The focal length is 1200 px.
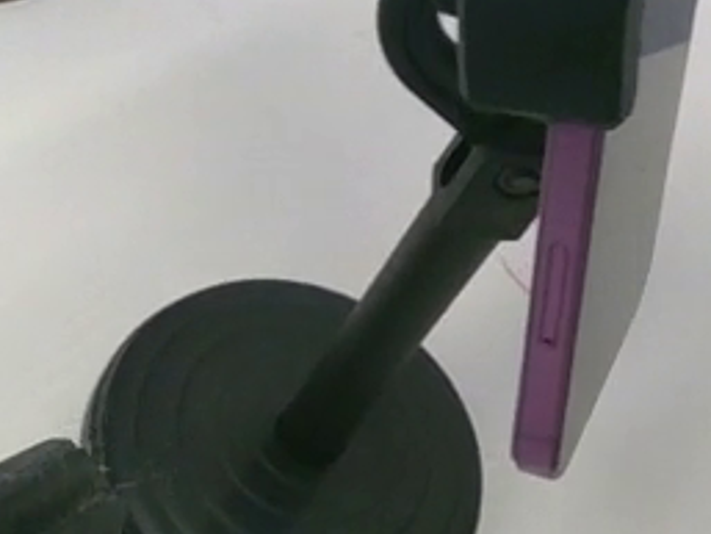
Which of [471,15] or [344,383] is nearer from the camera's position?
[471,15]

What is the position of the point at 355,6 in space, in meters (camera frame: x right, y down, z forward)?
(0.002, -0.099, 0.468)

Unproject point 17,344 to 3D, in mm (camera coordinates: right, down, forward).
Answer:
(-90, 21, 336)

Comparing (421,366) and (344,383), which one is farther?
(421,366)

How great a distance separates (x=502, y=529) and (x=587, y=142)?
0.696 ft

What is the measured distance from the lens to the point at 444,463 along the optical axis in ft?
1.13

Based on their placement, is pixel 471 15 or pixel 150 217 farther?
pixel 150 217

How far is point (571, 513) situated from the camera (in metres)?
0.37

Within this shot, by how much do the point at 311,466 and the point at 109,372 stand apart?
6.0 centimetres

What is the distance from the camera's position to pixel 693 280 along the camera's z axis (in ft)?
1.48

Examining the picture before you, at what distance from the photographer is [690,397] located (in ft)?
1.36

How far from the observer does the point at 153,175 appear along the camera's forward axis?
1.265ft

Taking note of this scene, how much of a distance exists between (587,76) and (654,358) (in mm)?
283

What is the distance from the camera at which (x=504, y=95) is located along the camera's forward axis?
0.521 ft

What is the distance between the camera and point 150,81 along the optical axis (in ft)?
1.34

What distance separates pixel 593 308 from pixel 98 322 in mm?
191

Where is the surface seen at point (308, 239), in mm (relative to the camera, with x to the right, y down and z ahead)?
(-14, -8, 393)

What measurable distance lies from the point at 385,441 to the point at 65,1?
0.612 feet

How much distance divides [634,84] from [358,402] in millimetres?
162

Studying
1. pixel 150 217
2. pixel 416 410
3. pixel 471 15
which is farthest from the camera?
pixel 150 217

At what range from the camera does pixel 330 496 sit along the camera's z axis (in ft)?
1.07

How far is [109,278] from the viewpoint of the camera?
358mm

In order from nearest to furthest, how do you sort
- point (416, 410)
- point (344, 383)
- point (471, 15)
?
point (471, 15) < point (344, 383) < point (416, 410)
